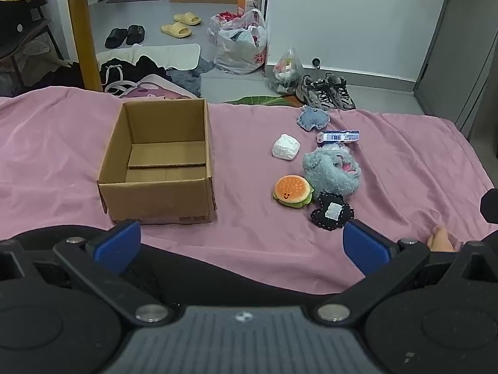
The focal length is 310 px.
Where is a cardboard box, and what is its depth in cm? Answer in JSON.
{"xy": [145, 164], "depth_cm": 52.6}
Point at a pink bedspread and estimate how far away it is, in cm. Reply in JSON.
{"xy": [21, 162], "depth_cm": 50.6}
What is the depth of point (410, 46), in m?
1.451
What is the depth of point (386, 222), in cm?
46.0
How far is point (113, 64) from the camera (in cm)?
133.3
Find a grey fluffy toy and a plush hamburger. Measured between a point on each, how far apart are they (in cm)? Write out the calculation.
Grey fluffy toy: pixel (330, 167), depth ≈ 46.2 cm
Plush hamburger: pixel (293, 192), depth ≈ 47.1 cm
Gap in the image plane ≈ 6.8 cm
Depth gap = 47.1 - 46.2 = 0.9 cm
Total distance = √(gap in the image plane² + depth gap²) = √(6.8² + 0.9²) = 6.9 cm
